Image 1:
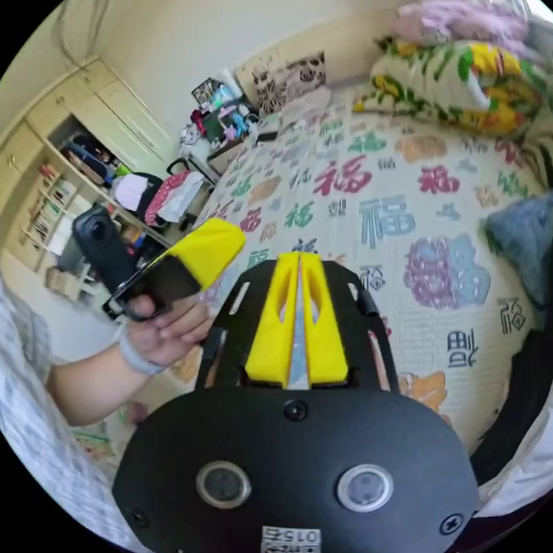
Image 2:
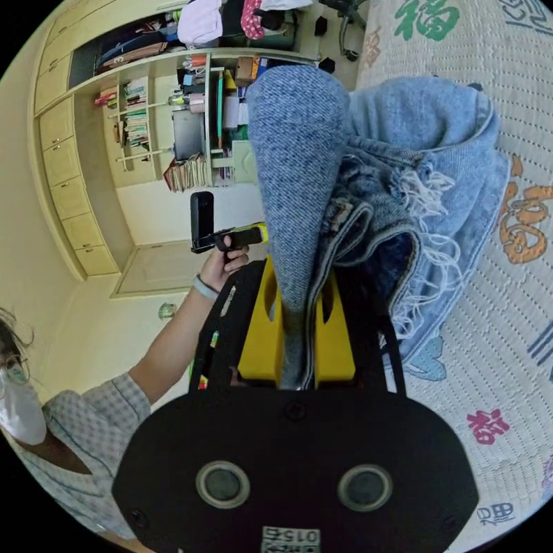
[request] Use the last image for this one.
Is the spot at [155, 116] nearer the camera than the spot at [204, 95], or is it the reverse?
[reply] spot at [204, 95]
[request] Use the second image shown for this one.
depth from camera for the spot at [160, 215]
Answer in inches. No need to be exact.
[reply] 77
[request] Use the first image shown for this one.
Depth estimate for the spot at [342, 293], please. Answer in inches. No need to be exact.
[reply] 3
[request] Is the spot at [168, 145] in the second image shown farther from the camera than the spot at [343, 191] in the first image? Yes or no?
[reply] yes
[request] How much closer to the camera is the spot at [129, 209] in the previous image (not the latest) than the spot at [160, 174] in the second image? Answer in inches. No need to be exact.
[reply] 13
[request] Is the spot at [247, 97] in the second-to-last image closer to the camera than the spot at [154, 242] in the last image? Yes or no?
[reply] yes
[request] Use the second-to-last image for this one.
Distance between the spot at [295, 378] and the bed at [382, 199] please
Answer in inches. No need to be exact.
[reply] 17
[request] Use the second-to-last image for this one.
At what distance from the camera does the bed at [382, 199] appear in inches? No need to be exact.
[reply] 16
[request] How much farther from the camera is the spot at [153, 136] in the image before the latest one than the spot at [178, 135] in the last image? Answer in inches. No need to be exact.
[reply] 15
